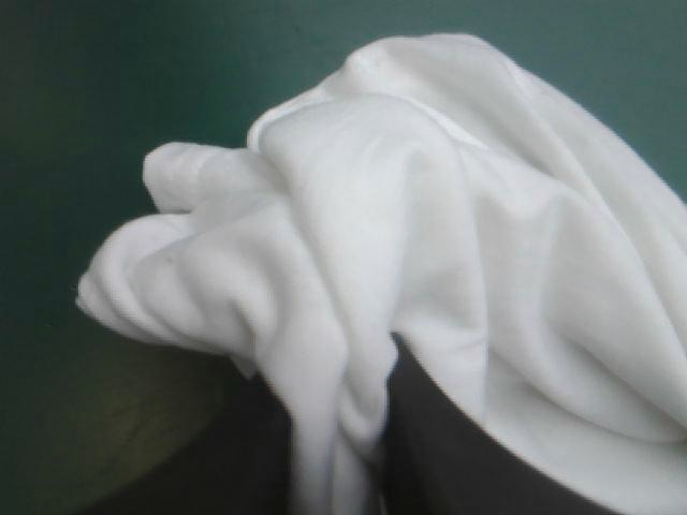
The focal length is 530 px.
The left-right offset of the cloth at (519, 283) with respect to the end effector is 4.4 centimetres to the right.
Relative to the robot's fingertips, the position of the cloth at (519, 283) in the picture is higher.
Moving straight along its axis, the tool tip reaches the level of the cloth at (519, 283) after 2.1 centimetres.
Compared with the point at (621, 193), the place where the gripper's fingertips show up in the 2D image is lower.
